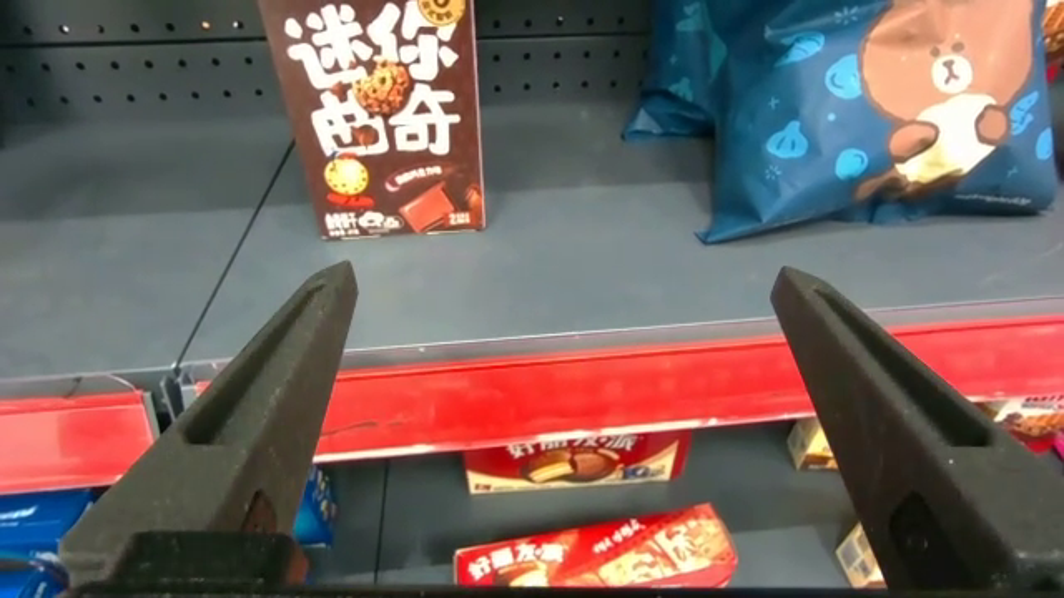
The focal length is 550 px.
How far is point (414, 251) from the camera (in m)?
0.301
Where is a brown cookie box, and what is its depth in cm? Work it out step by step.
Pixel: (391, 115)
Opposite edges: (289, 120), (477, 110)
Size in the image = √((477 − 289)² + (120 − 110)²) = 188 px
Physical size ≈ 9.4 cm
Distance = focal length × physical size / size in the image = 550 × 9.4 / 188 = 27.5 cm
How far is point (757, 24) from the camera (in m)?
0.299
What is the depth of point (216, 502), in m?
0.065
